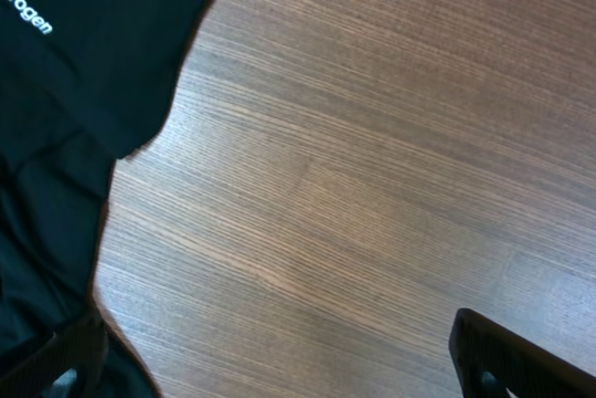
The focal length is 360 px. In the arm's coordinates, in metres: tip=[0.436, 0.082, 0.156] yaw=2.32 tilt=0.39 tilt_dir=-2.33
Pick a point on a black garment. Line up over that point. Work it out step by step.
Black garment: at (6, 199)
Going straight down, the gripper lands at: (284, 230)
Offset right in the image ~ -0.193 m
Offset up in the image ~ 0.020 m
Image right, in the arm's axes = (cos(yaw), sin(yaw)) = (cos(2.32), sin(2.32)) = (-0.681, 0.732)
Image up, in the arm's axes = (-sin(yaw), cos(yaw)) = (-0.732, -0.681)
Move = offset right * image right + offset up * image up = -0.193 * (-0.681, 0.732) + 0.020 * (-0.732, -0.681) = (0.117, -0.155) m
New position = tip + move = (0.436, 0.082) + (0.117, -0.155) = (0.553, -0.073) m
Distance to move = sqrt(0.117**2 + (-0.155)**2) = 0.194 m
Lined up before moving (within 0.02 m)? 0.194 >= 0.02, so no
